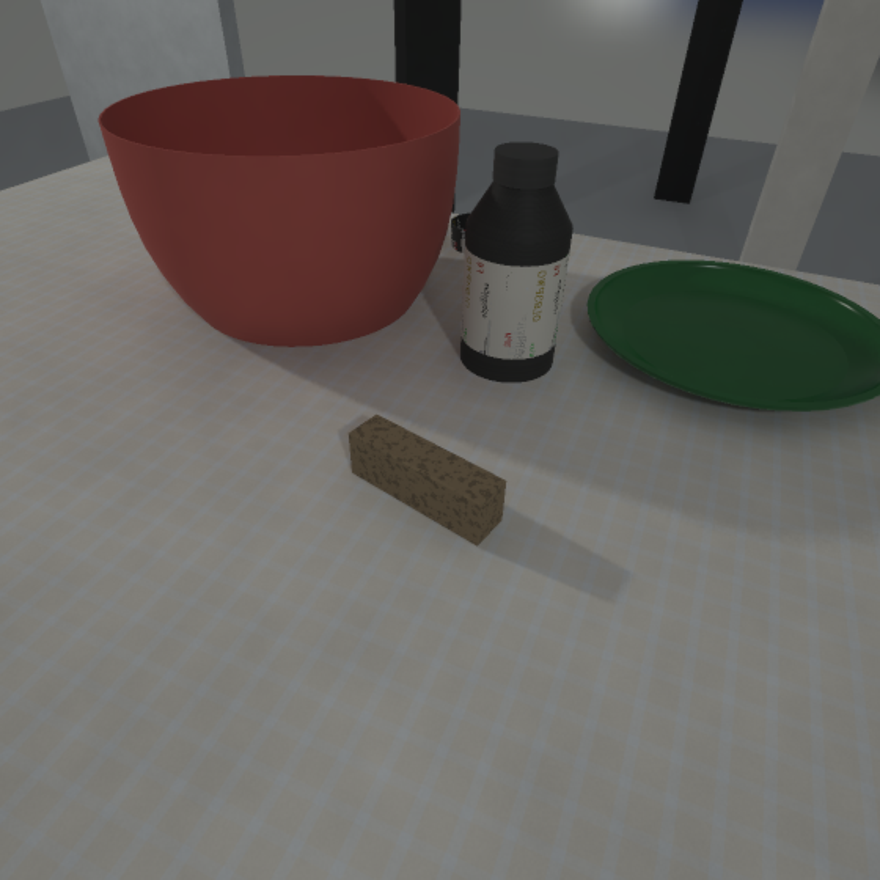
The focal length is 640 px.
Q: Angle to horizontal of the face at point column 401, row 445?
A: 0°.
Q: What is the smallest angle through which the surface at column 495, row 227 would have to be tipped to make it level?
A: 58°.
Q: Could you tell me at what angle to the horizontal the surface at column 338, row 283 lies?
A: 76°.
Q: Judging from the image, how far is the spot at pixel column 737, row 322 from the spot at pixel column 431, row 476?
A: 0.256 m.
